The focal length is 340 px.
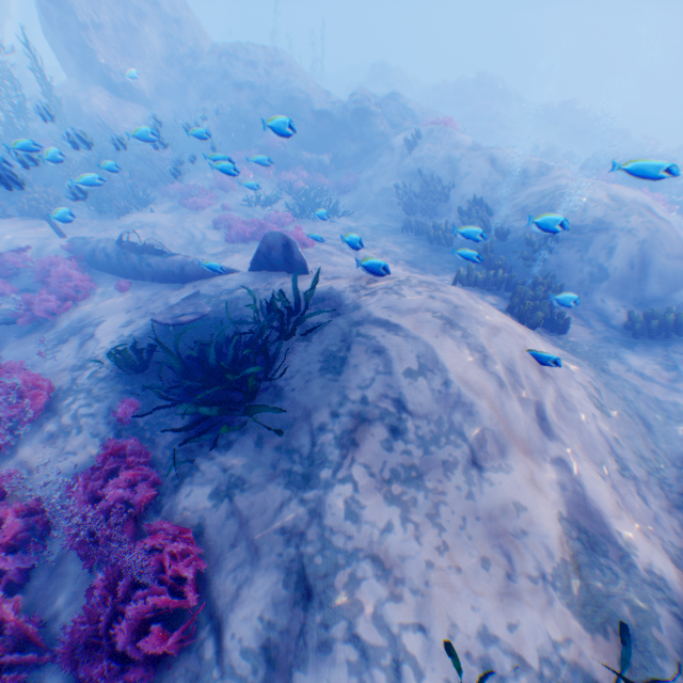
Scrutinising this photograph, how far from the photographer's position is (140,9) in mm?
19688

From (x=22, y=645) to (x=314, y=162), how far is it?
19826 mm

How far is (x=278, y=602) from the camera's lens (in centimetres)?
325

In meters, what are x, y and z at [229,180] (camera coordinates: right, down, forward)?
(-5.70, -8.21, 17.45)

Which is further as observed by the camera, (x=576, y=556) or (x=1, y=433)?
(x=1, y=433)

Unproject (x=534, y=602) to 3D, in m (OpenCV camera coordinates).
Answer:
(1.73, 2.34, 3.06)

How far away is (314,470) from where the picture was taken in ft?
13.0

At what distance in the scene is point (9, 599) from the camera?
11.7 feet

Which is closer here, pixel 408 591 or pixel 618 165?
pixel 408 591

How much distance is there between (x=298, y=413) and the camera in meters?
4.38

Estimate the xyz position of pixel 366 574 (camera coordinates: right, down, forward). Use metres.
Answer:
(0.24, 2.23, 3.26)

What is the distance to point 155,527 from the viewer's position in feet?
12.5

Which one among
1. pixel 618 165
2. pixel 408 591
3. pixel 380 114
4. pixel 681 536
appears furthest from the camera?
pixel 380 114

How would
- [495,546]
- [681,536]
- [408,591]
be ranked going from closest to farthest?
[408,591] < [495,546] < [681,536]

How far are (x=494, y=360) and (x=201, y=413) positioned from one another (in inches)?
160

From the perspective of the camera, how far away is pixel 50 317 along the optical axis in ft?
28.8

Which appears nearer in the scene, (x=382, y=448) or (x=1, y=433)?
(x=382, y=448)

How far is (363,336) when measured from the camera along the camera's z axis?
482 centimetres

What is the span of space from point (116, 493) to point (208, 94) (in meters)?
23.6

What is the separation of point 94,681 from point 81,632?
42 centimetres

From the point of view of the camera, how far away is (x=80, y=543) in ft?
12.3

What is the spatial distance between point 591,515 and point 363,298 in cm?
414

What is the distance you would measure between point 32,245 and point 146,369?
400 inches
